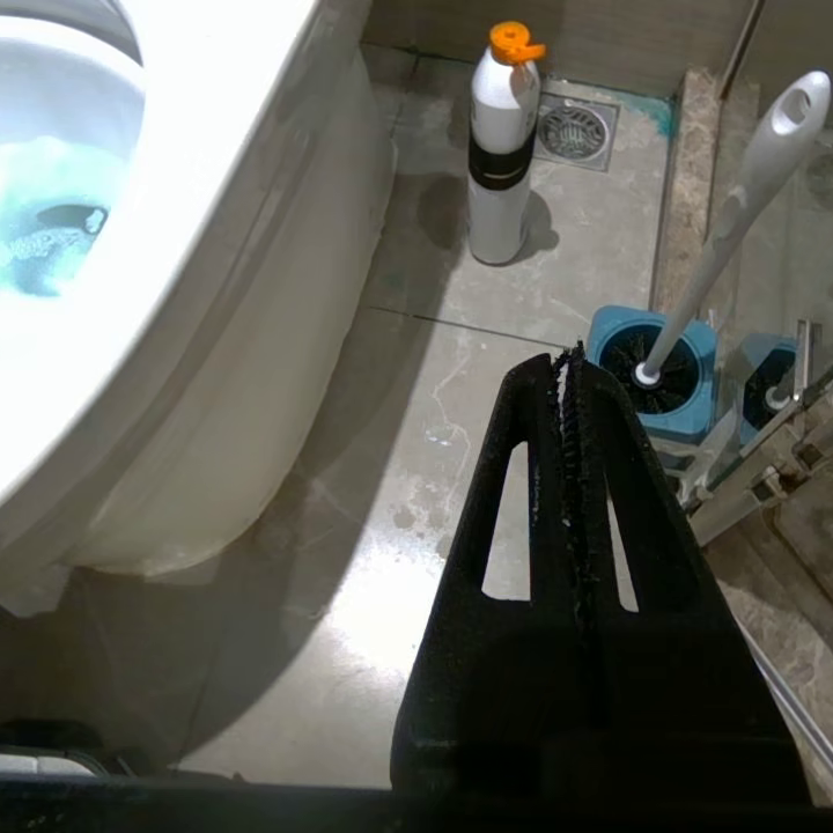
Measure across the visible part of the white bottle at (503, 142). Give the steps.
Physical size ≈ 5.5 cm
Edge pixels: (471, 139), (532, 146)
Apparent size = √((532 − 471)² + (146 − 139)²) = 61 px
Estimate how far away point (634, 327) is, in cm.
59.5
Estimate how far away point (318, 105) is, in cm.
44.5
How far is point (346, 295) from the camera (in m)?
0.736
